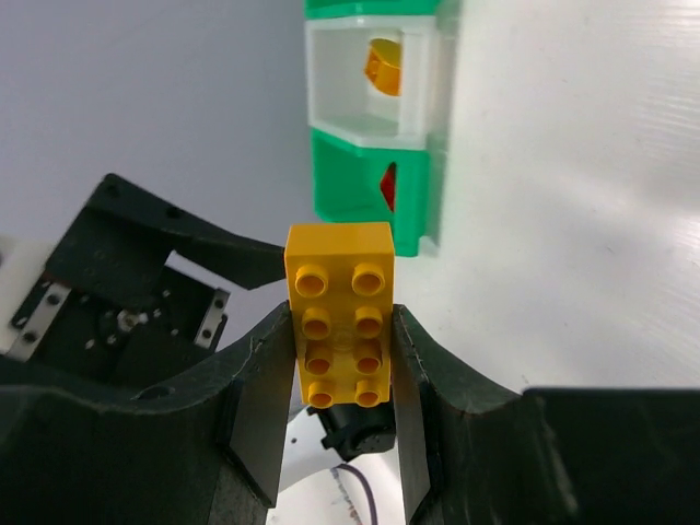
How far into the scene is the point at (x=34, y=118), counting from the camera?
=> That's 50.2 cm.
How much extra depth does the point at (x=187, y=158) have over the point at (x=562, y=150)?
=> The point at (x=187, y=158) sits 27.7 cm further back.
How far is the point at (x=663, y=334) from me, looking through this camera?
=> 27.9 cm, roughly.
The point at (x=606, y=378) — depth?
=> Close to 32.5 cm.
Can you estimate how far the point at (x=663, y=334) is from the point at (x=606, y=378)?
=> ~6.3 cm
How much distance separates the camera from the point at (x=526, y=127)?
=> That's 34.4 cm.
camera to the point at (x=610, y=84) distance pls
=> The point at (x=610, y=84) sits about 27.6 cm away.
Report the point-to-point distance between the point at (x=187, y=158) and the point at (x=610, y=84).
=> roughly 51.5 cm
